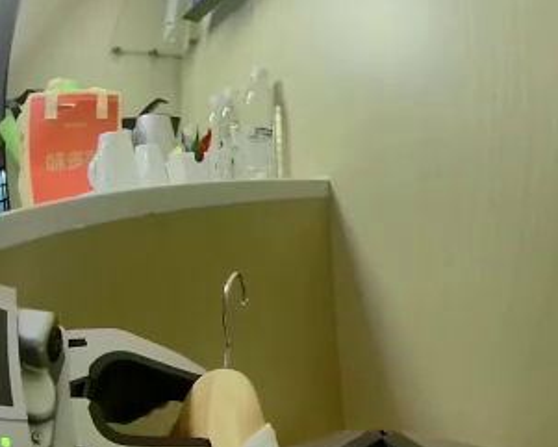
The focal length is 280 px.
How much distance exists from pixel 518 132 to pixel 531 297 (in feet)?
0.63

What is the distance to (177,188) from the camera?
344 millimetres

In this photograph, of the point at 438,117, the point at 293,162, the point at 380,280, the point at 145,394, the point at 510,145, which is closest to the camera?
the point at 145,394

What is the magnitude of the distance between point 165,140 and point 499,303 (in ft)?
2.82

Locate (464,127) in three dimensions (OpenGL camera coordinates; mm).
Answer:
(206, 126, -284)

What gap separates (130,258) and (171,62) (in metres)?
0.95

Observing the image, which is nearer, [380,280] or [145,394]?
[145,394]

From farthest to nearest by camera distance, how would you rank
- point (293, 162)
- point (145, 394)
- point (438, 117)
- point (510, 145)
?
1. point (293, 162)
2. point (438, 117)
3. point (510, 145)
4. point (145, 394)

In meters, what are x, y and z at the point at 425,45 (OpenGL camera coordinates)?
(0.167, 0.243, -0.317)

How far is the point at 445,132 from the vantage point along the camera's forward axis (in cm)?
30.5

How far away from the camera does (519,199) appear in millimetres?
234

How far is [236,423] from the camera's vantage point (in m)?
0.14

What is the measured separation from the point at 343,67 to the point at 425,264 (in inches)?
13.15

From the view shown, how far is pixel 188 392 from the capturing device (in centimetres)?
18.5

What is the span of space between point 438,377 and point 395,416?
0.491 ft

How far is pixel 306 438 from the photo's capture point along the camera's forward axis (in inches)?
18.78

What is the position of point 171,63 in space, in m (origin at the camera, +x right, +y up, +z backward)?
(-0.402, 0.558, -1.013)

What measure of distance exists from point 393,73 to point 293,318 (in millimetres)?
404

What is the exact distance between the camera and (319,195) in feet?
1.55

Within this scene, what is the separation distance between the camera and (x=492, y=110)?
255 millimetres

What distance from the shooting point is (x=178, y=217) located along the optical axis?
13.67 inches

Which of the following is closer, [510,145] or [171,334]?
[510,145]

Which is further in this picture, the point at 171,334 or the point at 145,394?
the point at 171,334
